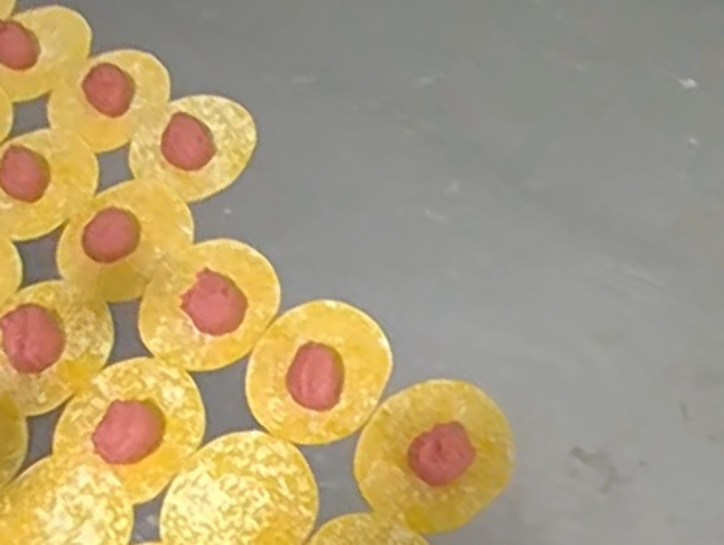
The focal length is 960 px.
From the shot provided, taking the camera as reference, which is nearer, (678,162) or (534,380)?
(534,380)

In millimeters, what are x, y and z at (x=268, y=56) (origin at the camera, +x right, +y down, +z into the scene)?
(-65, -151, 678)

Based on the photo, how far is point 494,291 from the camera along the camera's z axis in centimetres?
56.8

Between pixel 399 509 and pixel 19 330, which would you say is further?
pixel 19 330

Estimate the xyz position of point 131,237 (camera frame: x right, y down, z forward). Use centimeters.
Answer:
(-14.5, -2.2, 60.8)

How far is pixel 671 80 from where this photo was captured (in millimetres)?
633

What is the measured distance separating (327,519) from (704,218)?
29.1cm

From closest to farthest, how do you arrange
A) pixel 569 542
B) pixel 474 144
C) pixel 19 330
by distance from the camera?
pixel 569 542
pixel 19 330
pixel 474 144

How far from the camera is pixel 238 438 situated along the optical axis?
21.05 inches

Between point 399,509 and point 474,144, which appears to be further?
point 474,144

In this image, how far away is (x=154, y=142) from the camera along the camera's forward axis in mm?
637

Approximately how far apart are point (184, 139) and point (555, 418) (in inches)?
11.76

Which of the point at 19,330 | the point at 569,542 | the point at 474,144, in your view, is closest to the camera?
the point at 569,542

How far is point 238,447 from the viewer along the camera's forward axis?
53.2 cm

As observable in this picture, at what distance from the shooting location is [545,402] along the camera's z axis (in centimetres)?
53.3

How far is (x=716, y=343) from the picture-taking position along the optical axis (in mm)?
542

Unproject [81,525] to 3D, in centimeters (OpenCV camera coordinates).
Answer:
(-15.2, 13.8, 52.0)

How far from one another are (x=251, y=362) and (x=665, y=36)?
1.168 feet

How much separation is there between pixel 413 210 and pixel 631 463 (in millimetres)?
203

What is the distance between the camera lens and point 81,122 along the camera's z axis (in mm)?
653

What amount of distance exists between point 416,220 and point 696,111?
19.9cm

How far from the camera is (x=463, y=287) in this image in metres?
0.573

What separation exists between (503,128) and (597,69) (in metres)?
0.079
